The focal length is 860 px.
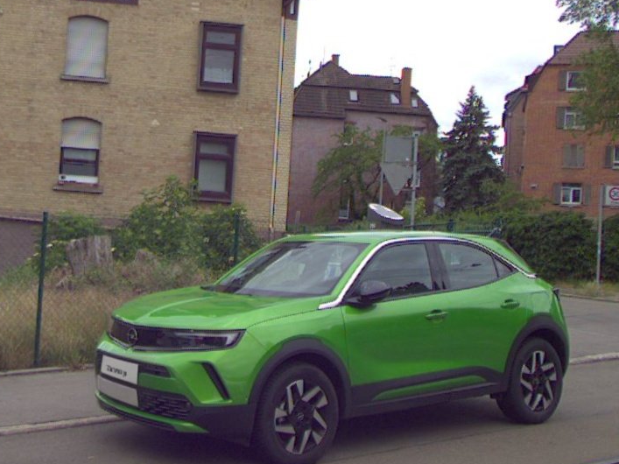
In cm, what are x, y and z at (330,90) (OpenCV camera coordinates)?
(161, -1175, 7619)

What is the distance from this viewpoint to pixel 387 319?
6398 millimetres

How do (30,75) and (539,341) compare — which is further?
(30,75)

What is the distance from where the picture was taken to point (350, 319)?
617cm

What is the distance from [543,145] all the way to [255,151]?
54.1 meters

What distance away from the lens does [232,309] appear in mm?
5623

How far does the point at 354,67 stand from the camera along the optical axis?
3094 inches

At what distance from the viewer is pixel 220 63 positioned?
2580 cm

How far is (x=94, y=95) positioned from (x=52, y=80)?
1.35m

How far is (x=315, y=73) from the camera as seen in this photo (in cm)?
7697

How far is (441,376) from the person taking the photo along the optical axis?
6.76 metres

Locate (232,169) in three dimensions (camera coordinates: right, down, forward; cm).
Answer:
(-234, -180, 2593)

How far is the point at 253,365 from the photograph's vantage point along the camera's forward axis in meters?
5.54

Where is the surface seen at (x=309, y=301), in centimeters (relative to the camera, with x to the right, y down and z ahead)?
(-2, 46, 608)

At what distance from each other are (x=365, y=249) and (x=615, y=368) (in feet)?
16.2

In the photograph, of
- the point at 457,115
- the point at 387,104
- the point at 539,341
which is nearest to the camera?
the point at 539,341

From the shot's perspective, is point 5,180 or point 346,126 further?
point 346,126

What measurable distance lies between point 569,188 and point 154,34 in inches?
2378

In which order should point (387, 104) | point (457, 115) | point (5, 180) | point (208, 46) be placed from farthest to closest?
point (387, 104) → point (457, 115) → point (208, 46) → point (5, 180)

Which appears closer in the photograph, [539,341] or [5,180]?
[539,341]

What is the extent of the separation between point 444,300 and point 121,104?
19.7 m

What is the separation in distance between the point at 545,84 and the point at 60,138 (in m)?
58.5

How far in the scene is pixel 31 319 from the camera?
8690mm
